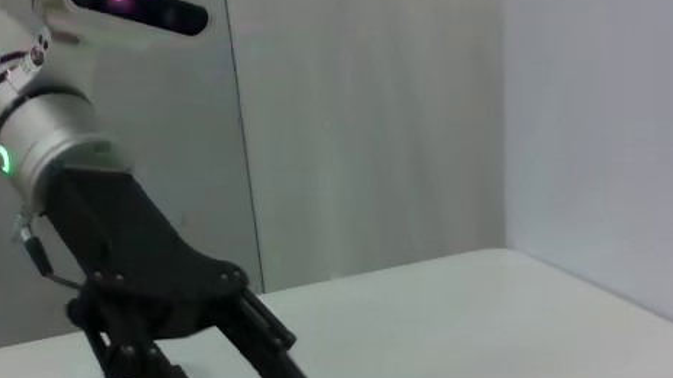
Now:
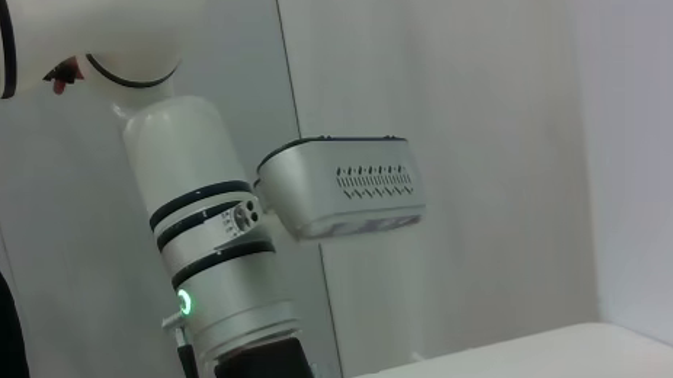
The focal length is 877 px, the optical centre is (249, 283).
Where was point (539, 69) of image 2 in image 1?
out of view
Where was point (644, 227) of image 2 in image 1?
[550, 158]
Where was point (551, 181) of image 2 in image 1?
[471, 109]
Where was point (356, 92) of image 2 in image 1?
[289, 9]
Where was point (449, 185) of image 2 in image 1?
[375, 109]
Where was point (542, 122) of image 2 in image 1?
[467, 50]
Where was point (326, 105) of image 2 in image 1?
[259, 20]
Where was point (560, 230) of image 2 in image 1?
[476, 159]
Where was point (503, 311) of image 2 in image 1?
[419, 237]
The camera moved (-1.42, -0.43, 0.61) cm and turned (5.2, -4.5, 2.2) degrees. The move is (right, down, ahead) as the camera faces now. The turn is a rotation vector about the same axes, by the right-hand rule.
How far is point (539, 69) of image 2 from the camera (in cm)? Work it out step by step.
Same point in image 1: out of view, so can't triangulate
Estimated depth ≈ 113.8 cm
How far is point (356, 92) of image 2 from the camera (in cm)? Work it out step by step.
Same point in image 1: (289, 9)
Lens distortion: small
Corrected for the turn = (289, 9) rotated by (-5.2, 4.5, -2.2) degrees = (348, 90)
Disparity in x = 348 - 356 = -8 px, too small to triangulate
Estimated depth ≈ 173.3 cm
